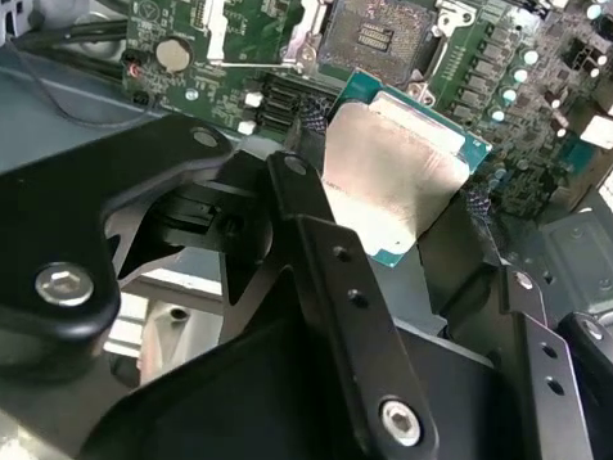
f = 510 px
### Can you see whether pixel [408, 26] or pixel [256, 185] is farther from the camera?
pixel [408, 26]

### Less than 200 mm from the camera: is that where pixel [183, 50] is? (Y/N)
N

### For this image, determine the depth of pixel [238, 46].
311 mm

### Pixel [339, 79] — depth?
315 mm

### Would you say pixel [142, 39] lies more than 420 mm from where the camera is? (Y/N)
N

